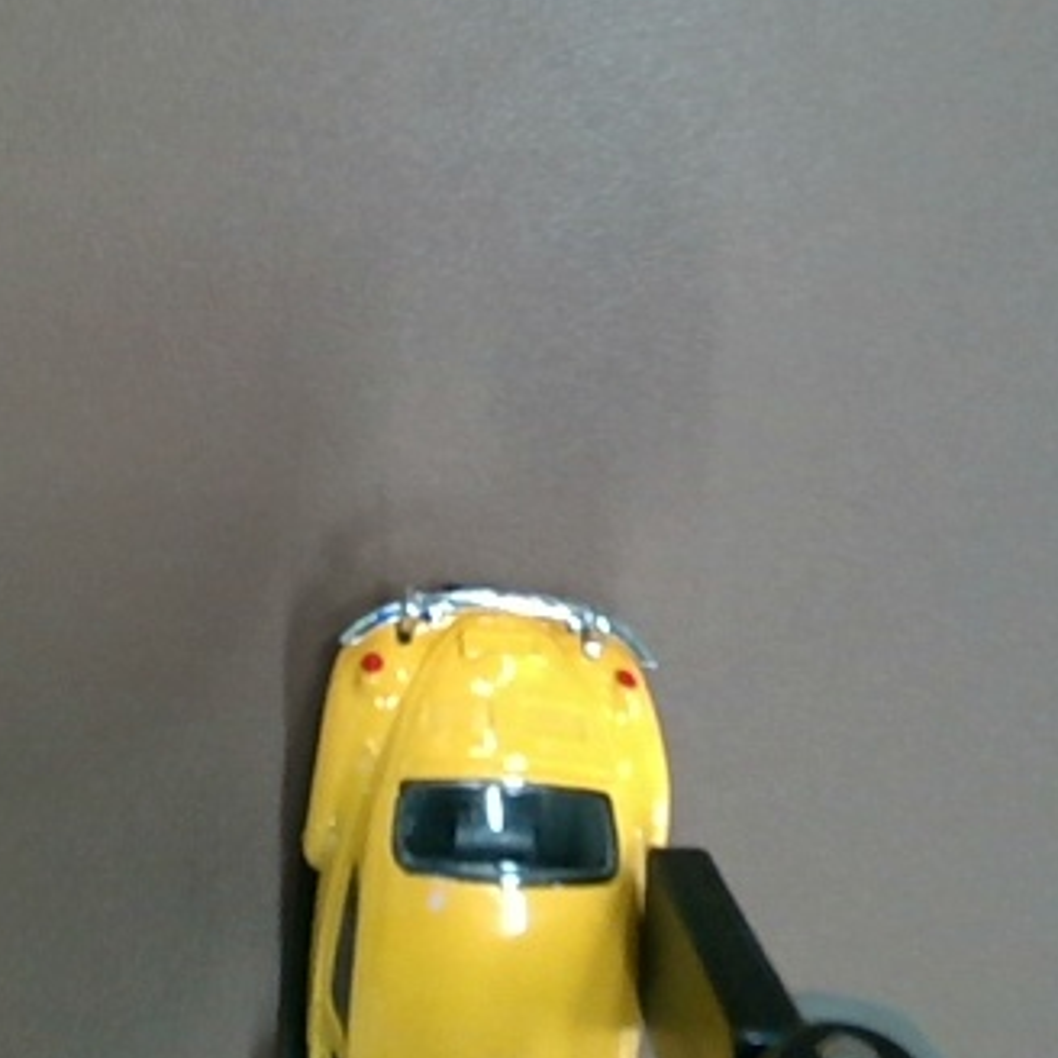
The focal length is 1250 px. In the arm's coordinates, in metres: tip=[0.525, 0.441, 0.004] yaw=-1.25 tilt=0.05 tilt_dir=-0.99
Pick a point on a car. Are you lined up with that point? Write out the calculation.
Car: at (485, 814)
Going straight down, the gripper lands at: (287, 845)
Error right in the picture ~ 0.023 m
Error up in the picture ~ 0.018 m
Picture right, in the arm's axes = (cos(yaw), sin(yaw)) = (cos(-1.25), sin(-1.25)) = (0.315, -0.949)
Picture up, in the arm's axes = (-sin(yaw), cos(yaw)) = (0.949, 0.315)
Move = error right * picture right + error up * picture up = 0.023 * (0.315, -0.949) + 0.018 * (0.949, 0.315) = (0.024, -0.016) m
New position = tip + move = (0.525, 0.441) + (0.024, -0.016) = (0.549, 0.425) m
Length of the move = sqrt(0.024**2 + (-0.016)**2) = 0.029 m
Lined up (within 0.02 m)? 0.029 >= 0.02, so no
